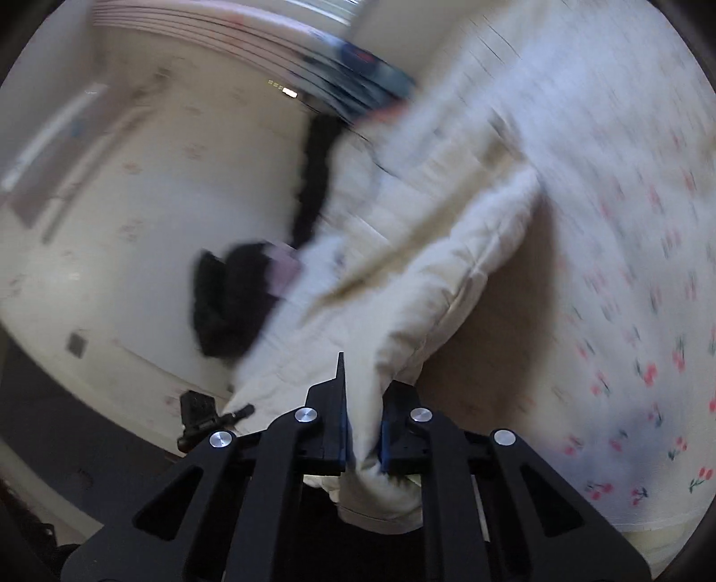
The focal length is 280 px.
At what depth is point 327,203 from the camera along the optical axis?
1.05 m

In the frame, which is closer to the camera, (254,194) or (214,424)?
(214,424)

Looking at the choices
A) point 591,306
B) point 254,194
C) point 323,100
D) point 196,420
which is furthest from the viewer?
point 254,194

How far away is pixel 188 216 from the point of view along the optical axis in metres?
1.06

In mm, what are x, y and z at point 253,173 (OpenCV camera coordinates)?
(-519, -596, 1231)

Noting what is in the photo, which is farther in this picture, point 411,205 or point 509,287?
point 411,205

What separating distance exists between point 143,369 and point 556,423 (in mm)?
1245

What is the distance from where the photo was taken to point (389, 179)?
2.713 ft

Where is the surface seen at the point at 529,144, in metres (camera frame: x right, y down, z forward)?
(0.248, -0.212, 0.298)

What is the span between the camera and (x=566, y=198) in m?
0.22

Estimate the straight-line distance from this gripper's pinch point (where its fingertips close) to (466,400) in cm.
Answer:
16.4

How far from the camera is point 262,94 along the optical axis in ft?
3.73

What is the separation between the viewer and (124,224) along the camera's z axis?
2.960ft

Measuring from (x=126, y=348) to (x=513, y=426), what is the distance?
125.2 cm

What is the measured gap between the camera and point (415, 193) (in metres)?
0.42

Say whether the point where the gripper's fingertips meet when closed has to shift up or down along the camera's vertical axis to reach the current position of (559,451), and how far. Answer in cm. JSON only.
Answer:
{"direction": "down", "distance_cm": 8.0}

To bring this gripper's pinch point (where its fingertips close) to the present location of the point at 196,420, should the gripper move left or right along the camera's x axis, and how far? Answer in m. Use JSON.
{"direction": "left", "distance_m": 0.282}

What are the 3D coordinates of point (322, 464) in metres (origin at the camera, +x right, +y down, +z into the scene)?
(-0.009, 0.048, 0.066)

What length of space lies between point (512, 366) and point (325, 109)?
1280 millimetres

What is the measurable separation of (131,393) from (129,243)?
2.124ft

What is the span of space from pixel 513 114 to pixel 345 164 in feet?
2.37

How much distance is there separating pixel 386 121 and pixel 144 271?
117.4 cm

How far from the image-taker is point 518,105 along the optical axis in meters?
0.34

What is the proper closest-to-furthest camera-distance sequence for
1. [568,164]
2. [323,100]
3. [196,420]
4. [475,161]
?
[568,164]
[475,161]
[196,420]
[323,100]

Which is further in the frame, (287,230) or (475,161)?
(287,230)

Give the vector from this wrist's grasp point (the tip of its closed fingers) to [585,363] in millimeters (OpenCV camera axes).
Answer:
(174, 18, 22)

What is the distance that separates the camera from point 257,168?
1.24 m
